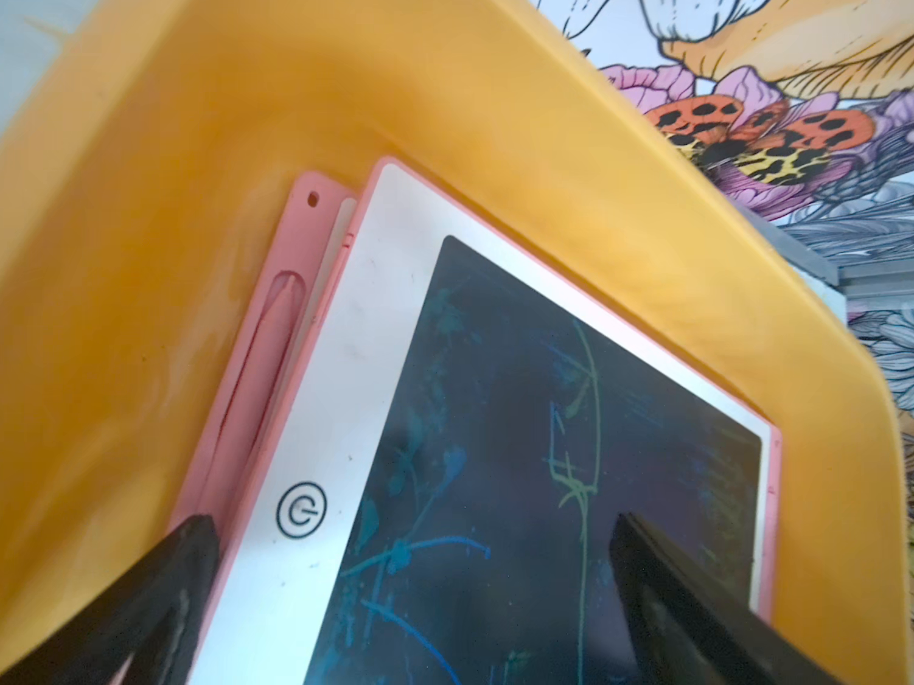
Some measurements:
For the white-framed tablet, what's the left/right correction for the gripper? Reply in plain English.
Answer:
Estimate: 22 mm to the right.
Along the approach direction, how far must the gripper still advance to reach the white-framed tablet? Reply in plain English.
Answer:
About 48 mm along the axis.
